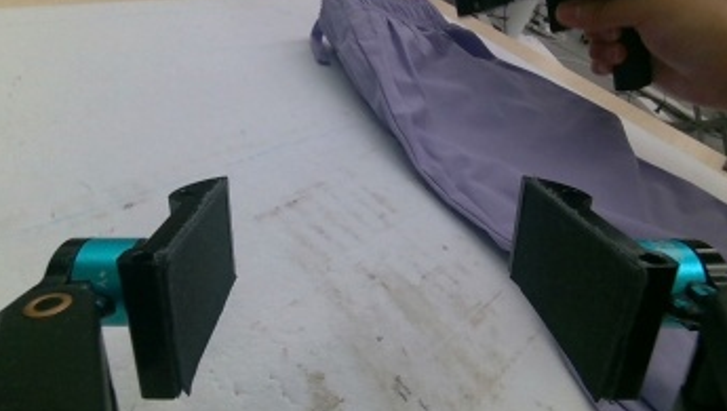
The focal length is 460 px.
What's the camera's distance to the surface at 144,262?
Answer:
70 mm.
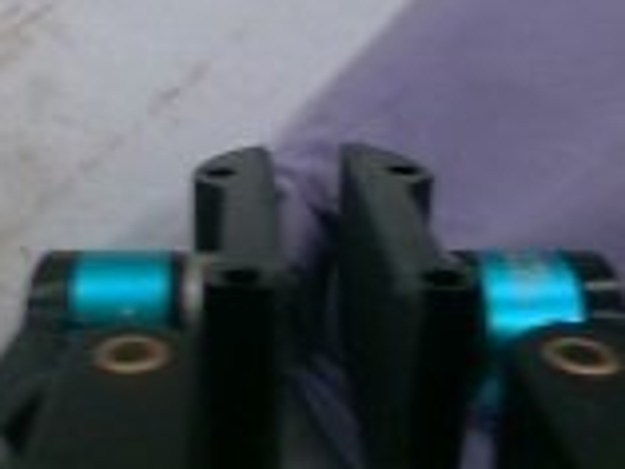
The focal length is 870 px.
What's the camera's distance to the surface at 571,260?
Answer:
85 mm.
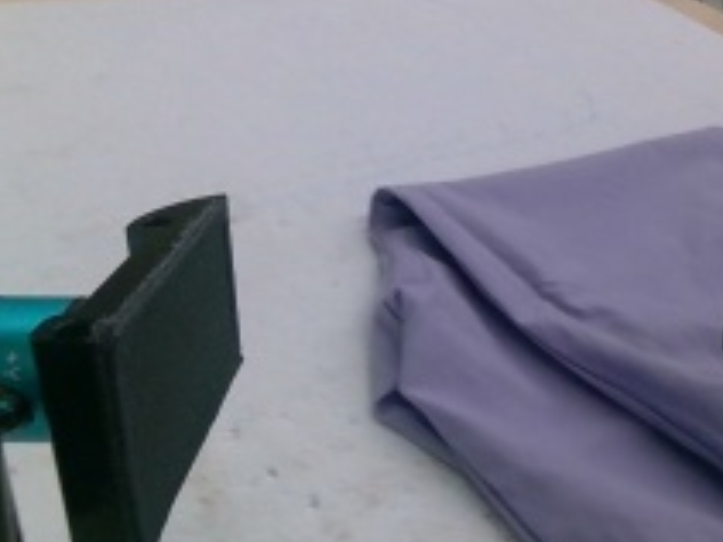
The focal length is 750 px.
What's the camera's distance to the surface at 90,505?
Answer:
75 mm.
